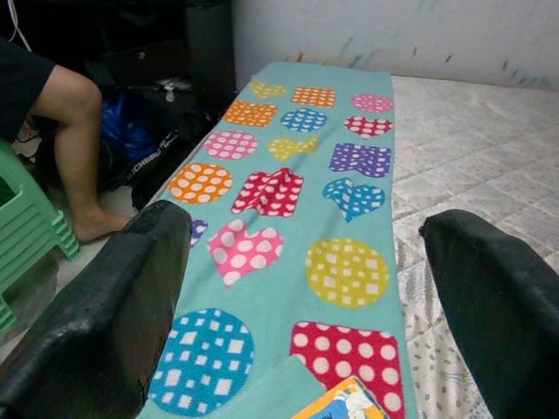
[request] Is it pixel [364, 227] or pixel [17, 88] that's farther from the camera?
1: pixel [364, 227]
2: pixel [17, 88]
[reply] 2: pixel [17, 88]
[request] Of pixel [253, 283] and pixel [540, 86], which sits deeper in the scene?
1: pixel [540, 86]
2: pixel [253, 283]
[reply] 1: pixel [540, 86]
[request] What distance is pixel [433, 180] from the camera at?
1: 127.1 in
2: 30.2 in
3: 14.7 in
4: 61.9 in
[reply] 2: 30.2 in
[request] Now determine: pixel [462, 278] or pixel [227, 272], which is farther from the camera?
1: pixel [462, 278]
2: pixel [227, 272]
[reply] 2: pixel [227, 272]
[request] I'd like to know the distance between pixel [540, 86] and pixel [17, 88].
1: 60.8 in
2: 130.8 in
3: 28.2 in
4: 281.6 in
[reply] 1: 60.8 in
